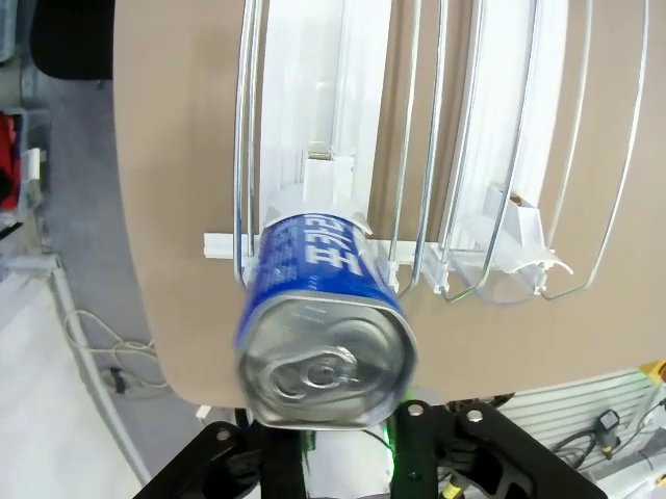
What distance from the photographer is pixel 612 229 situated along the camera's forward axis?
0.251m

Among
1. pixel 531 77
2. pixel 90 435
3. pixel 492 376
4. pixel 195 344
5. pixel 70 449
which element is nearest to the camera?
pixel 531 77

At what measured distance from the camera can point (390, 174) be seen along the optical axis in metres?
0.221

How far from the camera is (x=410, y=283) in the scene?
25.9cm

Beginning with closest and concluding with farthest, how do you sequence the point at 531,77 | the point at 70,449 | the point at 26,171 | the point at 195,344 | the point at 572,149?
the point at 531,77
the point at 572,149
the point at 195,344
the point at 26,171
the point at 70,449

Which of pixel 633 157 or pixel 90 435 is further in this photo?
pixel 90 435

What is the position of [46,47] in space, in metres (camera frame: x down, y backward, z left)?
(-0.436, -0.533, 0.602)

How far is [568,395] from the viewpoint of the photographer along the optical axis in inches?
21.94

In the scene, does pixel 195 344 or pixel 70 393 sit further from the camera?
pixel 70 393

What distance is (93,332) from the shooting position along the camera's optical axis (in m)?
1.336

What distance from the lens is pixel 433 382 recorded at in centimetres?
30.8

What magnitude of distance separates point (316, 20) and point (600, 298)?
1.049 ft

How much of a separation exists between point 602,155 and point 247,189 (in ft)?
0.823

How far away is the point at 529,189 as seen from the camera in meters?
0.225

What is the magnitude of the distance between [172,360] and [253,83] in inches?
8.63

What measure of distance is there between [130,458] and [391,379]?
2.222 meters

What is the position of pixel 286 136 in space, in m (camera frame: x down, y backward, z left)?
(-0.067, -0.204, 0.027)

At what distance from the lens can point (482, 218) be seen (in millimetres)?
229

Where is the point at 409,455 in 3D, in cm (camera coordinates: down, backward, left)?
(5.7, -9.6, -2.1)

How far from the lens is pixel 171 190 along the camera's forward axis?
219 millimetres

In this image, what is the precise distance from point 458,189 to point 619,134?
146 mm

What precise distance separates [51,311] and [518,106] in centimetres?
163.5

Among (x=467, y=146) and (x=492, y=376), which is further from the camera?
(x=492, y=376)
